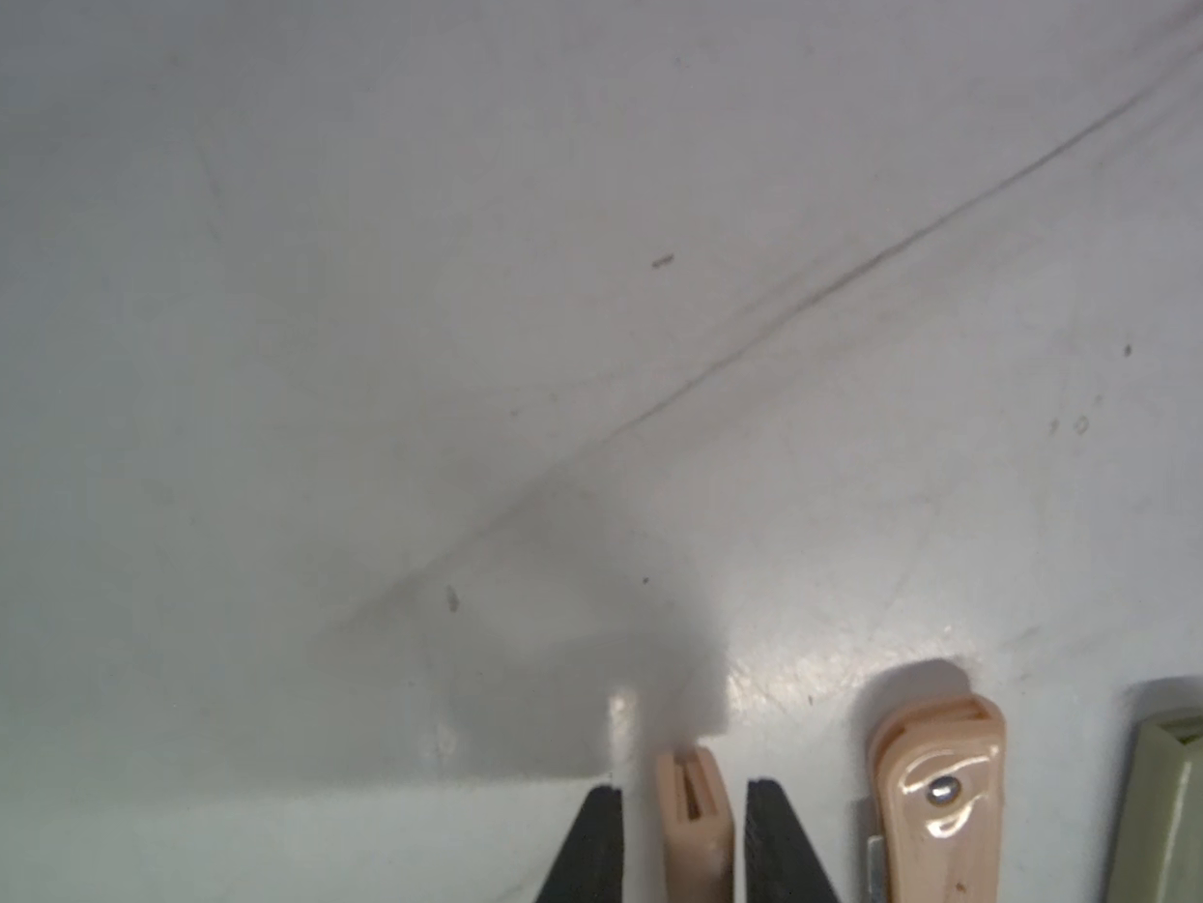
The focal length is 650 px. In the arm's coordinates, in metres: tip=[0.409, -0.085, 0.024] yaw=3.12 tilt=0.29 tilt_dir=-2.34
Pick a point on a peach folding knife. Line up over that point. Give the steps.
Peach folding knife: pixel (692, 862)
Spot straight below the gripper: (649, 767)
Offset right in the picture ≈ 0.001 m
Offset up in the picture ≈ 0.006 m (measured in the arm's xy plane; from this camera angle, the point appears below the landing spot)
Picture right, in the arm's axes = (cos(yaw), sin(yaw)) = (cos(3.12), sin(3.12)) = (-1.000, 0.022)
Picture up, in the arm's axes = (-sin(yaw), cos(yaw)) = (-0.022, -1.000)
Move = offset right · picture right + offset up · picture up = 0.001 · (-1.000, 0.022) + 0.006 · (-0.022, -1.000) = (-0.001, -0.006) m
Target = tip + move = (0.409, -0.085) + (-0.001, -0.006) = (0.408, -0.091) m
Length of the move = √((-0.001)² + (-0.006)²) = 0.006 m
Lined up before moving (within 0.02 m)? 0.006 < 0.02, so yes
